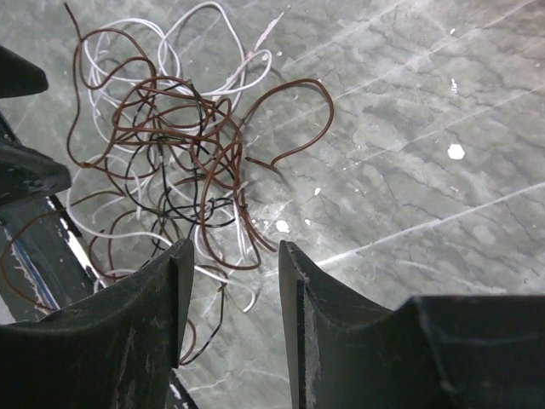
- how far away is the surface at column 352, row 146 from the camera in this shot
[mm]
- approx. 194 millimeters
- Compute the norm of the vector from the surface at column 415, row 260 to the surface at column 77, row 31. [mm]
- approx. 282 millimeters
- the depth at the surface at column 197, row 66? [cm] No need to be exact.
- approx. 23 centimeters
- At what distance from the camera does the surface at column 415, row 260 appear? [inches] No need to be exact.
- approx. 7 inches
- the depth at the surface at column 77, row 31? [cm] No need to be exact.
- approx. 27 centimeters
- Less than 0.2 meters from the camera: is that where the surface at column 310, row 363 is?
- yes
